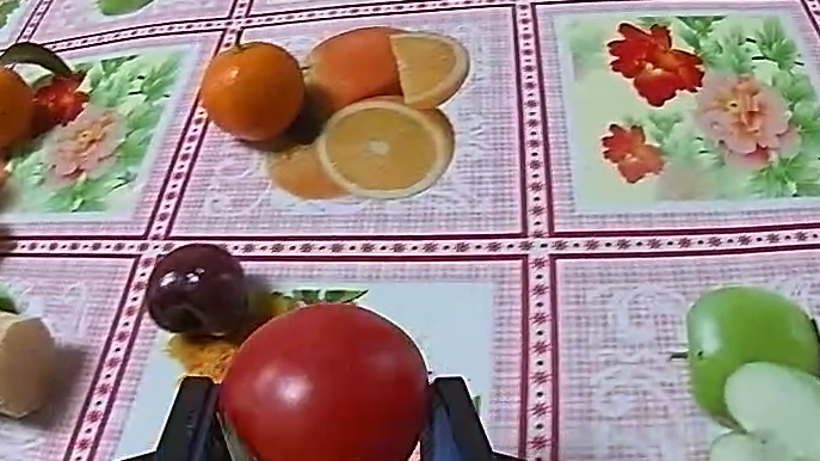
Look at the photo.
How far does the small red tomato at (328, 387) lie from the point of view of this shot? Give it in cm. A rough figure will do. 10 cm
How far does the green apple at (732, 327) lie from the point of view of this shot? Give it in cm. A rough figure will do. 17 cm
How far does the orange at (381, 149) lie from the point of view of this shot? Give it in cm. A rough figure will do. 25 cm
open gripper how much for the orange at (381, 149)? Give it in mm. 46 mm
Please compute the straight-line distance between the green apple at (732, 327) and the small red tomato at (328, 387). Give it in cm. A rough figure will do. 13 cm
